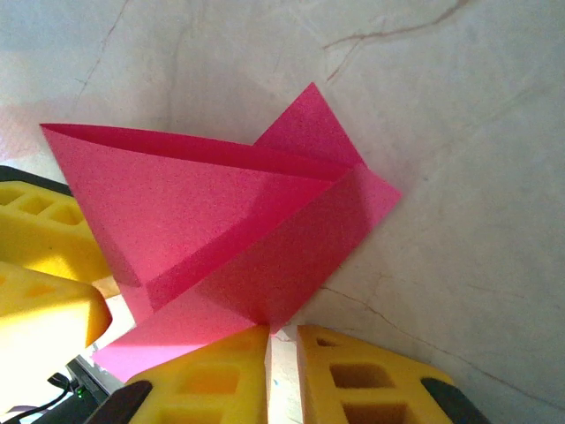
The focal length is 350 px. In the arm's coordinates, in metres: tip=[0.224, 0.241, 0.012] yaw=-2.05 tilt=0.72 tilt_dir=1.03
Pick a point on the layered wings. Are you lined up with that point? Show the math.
Layered wings: at (221, 212)
Where the gripper would land, going straight down: (292, 336)
Offset right in the picture ≈ -0.010 m
Offset up in the picture ≈ 0.039 m
Picture right, in the arm's axes = (cos(yaw), sin(yaw)) = (cos(-2.05), sin(-2.05)) = (-0.461, -0.887)
Picture up, in the arm's axes = (-sin(yaw), cos(yaw)) = (0.887, -0.461)
Move = offset right · picture right + offset up · picture up = -0.010 · (-0.461, -0.887) + 0.039 · (0.887, -0.461) = (0.039, -0.009) m
Goal = tip + move = (0.224, 0.241) + (0.039, -0.009) = (0.263, 0.232) m
Distance to move = √(0.039² + (-0.009)²) = 0.040 m
Lined up (within 0.02 m)? 0.040 ≥ 0.02, so no
